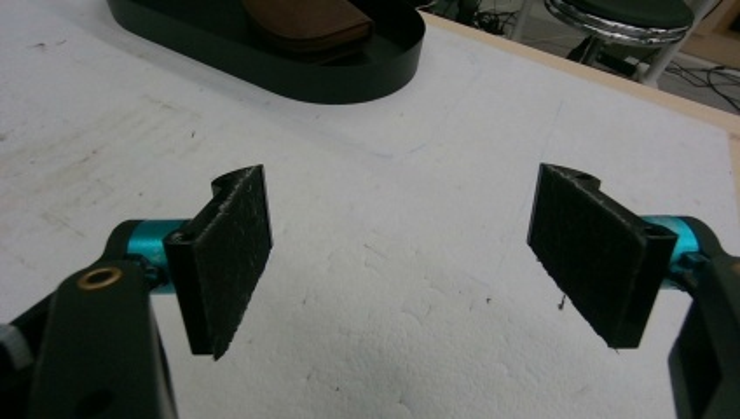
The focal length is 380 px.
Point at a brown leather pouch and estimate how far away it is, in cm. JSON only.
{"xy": [320, 30], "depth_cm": 28.0}
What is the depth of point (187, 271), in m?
0.073
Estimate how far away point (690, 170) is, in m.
0.259
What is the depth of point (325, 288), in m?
0.175
